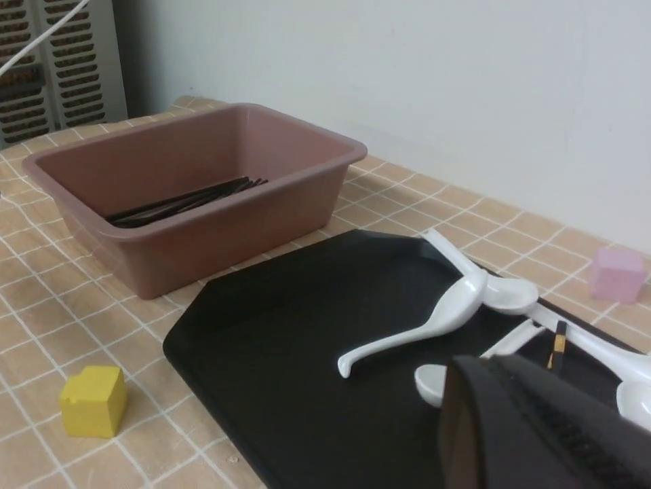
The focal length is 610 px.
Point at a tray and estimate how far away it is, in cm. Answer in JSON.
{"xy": [283, 339], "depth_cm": 52.4}
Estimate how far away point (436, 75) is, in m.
0.731
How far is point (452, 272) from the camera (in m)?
0.597
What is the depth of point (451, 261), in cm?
57.8
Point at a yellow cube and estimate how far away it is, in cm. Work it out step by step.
Position in the image: (94, 401)
Edge pixels: (93, 365), (93, 437)
Apparent span = 437 - 365 = 72 px
Physical span: about 5.1 cm
Distance from the camera = focal length * physical span / apparent span = 610 * 5.1 / 72 = 43.2 cm
